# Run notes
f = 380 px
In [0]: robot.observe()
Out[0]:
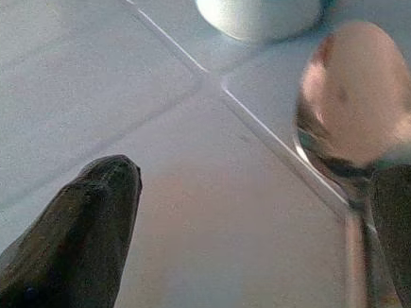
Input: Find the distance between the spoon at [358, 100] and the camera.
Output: 12.9 centimetres from the camera.
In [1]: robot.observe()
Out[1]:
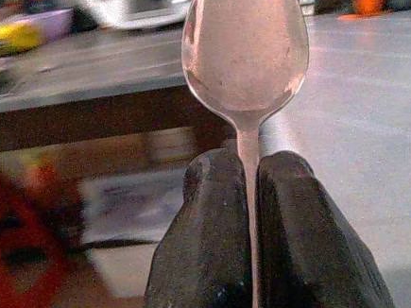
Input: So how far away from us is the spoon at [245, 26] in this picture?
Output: I'd estimate 12.7 centimetres.
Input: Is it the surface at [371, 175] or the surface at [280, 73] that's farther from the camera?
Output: The surface at [371, 175] lies farther out.
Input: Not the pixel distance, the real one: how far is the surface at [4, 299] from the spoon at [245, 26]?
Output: ~104.6 centimetres
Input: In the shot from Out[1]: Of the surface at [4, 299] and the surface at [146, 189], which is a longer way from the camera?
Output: It would be the surface at [146, 189].
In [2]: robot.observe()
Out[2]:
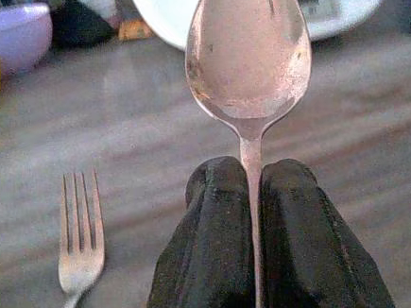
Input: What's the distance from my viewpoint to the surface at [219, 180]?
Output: 8.2 centimetres.
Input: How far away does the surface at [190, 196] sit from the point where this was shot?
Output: That's 10.2 centimetres.
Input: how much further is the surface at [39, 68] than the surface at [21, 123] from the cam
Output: Just about 13.0 centimetres.
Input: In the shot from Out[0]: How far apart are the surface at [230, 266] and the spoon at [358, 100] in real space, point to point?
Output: Looks like 7.0 centimetres.
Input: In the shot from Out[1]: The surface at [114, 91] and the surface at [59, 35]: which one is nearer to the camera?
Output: The surface at [114, 91] is nearer.
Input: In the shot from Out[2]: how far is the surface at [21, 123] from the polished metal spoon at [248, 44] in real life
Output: Approximately 28.9 centimetres.
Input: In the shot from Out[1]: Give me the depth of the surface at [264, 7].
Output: 12.8 centimetres, roughly.
